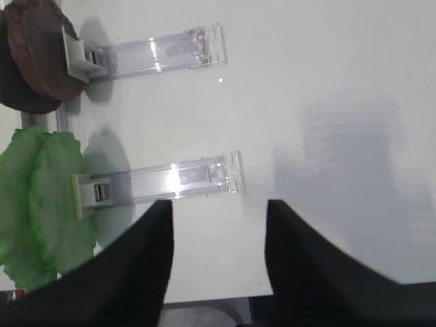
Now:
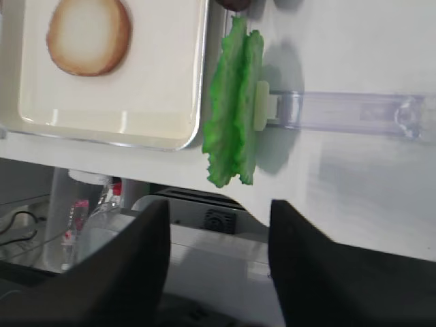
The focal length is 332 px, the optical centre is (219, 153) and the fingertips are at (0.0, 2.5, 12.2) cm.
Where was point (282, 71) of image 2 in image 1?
[107, 155]
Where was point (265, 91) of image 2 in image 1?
[75, 183]
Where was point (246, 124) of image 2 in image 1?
[50, 223]
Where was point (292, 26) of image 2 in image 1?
[109, 114]
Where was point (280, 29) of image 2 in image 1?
[98, 119]
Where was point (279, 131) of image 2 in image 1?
[116, 209]
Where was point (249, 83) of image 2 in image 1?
[40, 187]
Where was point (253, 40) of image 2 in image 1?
[48, 143]
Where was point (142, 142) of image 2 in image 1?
out of view
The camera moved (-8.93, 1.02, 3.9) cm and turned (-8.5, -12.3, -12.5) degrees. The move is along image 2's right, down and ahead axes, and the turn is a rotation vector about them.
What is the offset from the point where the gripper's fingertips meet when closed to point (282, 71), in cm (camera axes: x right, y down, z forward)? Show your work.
Match in image 1: (107, 155)
Lens distortion: small
Without the rotation = (107, 155) rotated by (8.5, 12.3, 12.5) degrees = (188, 91)
Shift in x = 188 - 282 = -94 px
Pixels from centre = 188 - 219 = -31 px
Depth = (focal length × move right - pixels from centre × move ahead) / shift = (332 × (-8.93) - (-31) × 3.9) / (-94) = (-2964.76 - (-120.9)) / (-94) = -2843.86 / (-94) = 30.3 cm
Right of the camera = (x - centre x) × depth / focal length = (282 - 219) × 30.3 / 332 = 5.7 cm
Down from the camera = (y - centre y) × depth / focal length = (71 - 153) × 30.3 / 332 = -7.5 cm
Offset = (right, down, depth) - fingertips = (5.7, -7.5, 30.3) - (0.0, 2.5, 12.2) = (5.7, -10.0, 18.1) cm
Between the fingers? no
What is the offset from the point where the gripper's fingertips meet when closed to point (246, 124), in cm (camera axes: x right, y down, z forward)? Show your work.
Match in image 1: (50, 223)
Lens distortion: small
Without the rotation = (50, 223) rotated by (8.5, 12.3, 12.5) degrees = (128, 142)
Shift in x = 128 - 246 = -118 px
Pixels from centre = 128 - 219 = -91 px
Depth = (focal length × move right - pixels from centre × move ahead) / shift = (332 × (-8.93) - (-91) × 3.9) / (-118) = (-2964.76 - (-354.9)) / (-118) = -2609.86 / (-118) = 22.1 cm
Right of the camera = (x - centre x) × depth / focal length = (246 - 219) × 22.1 / 332 = 1.8 cm
Down from the camera = (y - centre y) × depth / focal length = (124 - 153) × 22.1 / 332 = -1.9 cm
Offset = (right, down, depth) - fingertips = (1.8, -1.9, 22.1) - (0.0, 2.5, 12.2) = (1.8, -4.4, 9.9) cm
Between the fingers? no
